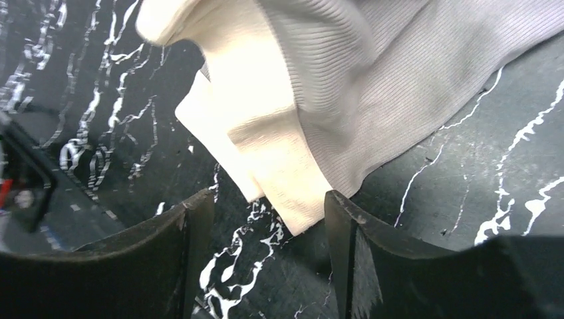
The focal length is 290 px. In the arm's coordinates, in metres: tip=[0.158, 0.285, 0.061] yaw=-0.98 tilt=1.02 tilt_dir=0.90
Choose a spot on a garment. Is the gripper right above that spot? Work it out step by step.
Garment: at (398, 81)
Going straight down, the gripper lands at: (280, 195)
Offset right in the image: about 0.063 m
Offset up in the image: about 0.066 m
Image right, in the arm's axes = (cos(yaw), sin(yaw)) = (cos(-0.98), sin(-0.98)) = (0.557, -0.830)
Image up, in the arm's axes = (-sin(yaw), cos(yaw)) = (0.830, 0.557)
Move = offset right * image right + offset up * image up = 0.063 * (0.557, -0.830) + 0.066 * (0.830, 0.557) = (0.090, -0.016) m
Target = tip + move = (0.158, 0.285) + (0.090, -0.016) = (0.248, 0.269) m
Distance to move = sqrt(0.090^2 + (-0.016)^2) = 0.091 m
Lined up (within 0.02 m)? 0.091 >= 0.02, so no
